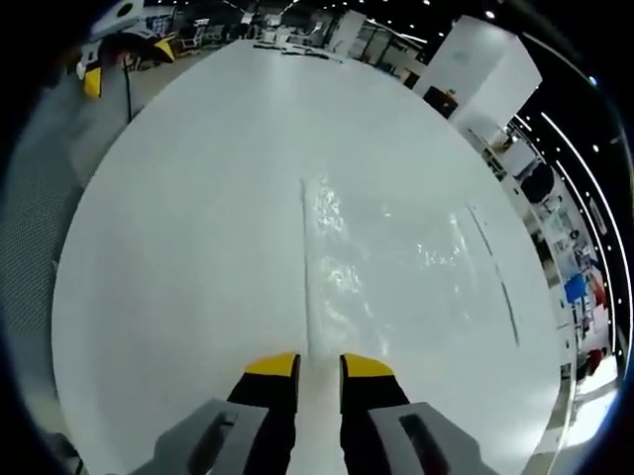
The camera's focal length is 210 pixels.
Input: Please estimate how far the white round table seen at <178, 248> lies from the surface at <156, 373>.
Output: 0.09 meters
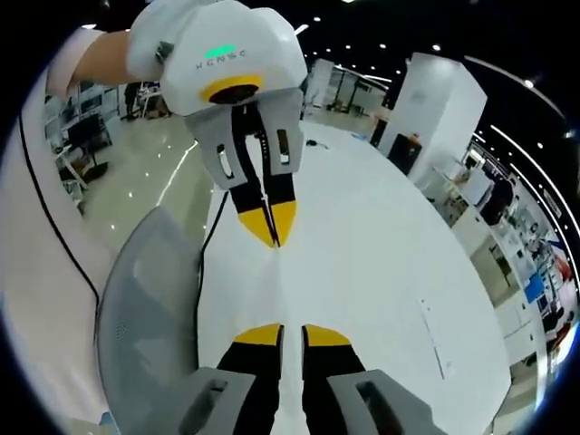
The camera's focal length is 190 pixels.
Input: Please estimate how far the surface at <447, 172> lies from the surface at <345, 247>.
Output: 2.39 meters
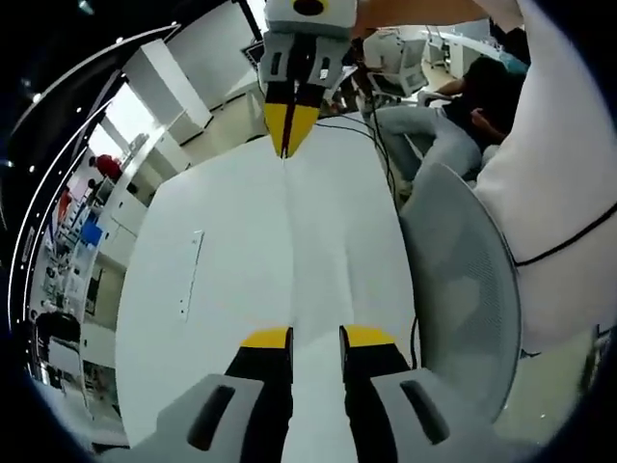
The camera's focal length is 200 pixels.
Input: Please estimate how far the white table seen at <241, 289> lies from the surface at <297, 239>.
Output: 0.18 meters
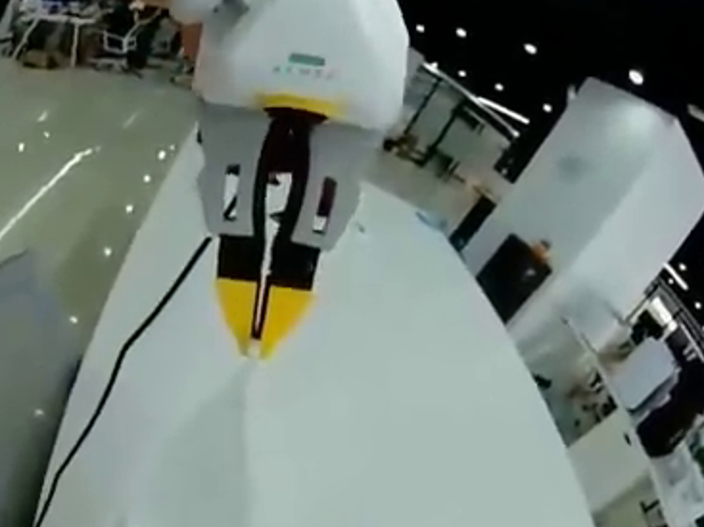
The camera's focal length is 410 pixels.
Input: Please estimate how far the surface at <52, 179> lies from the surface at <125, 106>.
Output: 2.14 meters
